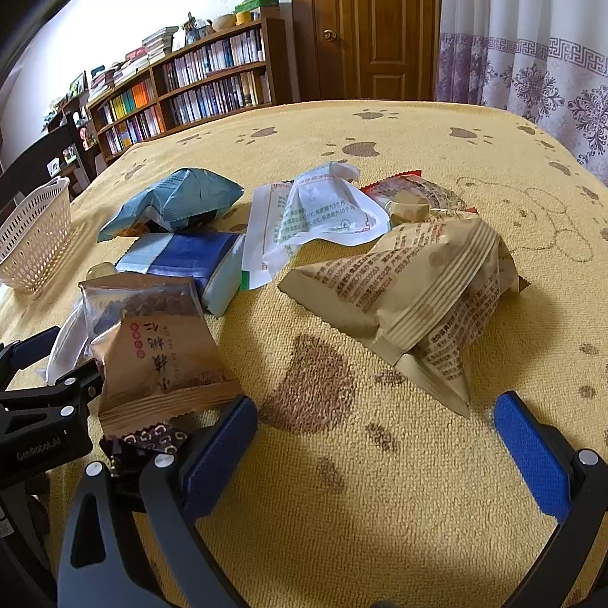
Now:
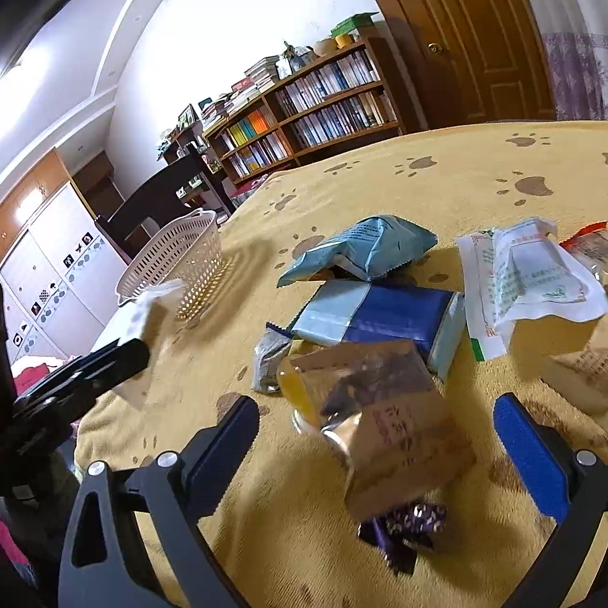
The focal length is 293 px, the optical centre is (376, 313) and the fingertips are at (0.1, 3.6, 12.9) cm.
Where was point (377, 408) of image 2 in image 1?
[136, 321]
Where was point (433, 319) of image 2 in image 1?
[215, 258]
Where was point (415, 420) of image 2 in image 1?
[173, 339]
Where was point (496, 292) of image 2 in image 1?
[279, 231]
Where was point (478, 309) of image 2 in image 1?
[259, 247]
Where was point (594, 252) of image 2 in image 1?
[393, 192]
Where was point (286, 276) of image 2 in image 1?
[105, 230]
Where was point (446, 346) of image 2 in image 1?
[223, 283]
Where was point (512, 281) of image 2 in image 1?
[295, 219]
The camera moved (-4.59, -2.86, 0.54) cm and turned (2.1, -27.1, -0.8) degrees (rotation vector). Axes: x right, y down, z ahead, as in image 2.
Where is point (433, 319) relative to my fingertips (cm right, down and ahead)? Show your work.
In image 1: (215, 258)
Lens distortion: too large to triangulate
Depth by eye ≈ 16.4 cm
Right of the camera = (x - centre x) · depth / focal length = (433 - 376) · 16.4 / 293 = 3.2 cm
Down from the camera = (y - centre y) · depth / focal length = (319 - 313) · 16.4 / 293 = 0.3 cm
From the fingertips = (right, down, depth) - fingertips = (3.2, 0.3, 16.4) - (0.1, 3.6, 12.9) = (3.1, -3.3, 3.5) cm
Would closing now pinch that exact spot? no
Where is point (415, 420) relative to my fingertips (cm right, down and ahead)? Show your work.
In image 1: (173, 339)
Lens distortion: too large to triangulate
Depth by eye ≈ 11.7 cm
Right of the camera ≈ 1.7 cm
Down from the camera ≈ 4.5 cm
From the fingertips = (right, down, depth) - fingertips = (1.7, 4.5, 11.7) - (0.1, 3.6, 12.9) = (1.6, 0.9, -1.2) cm
Would closing now pinch that exact spot? yes
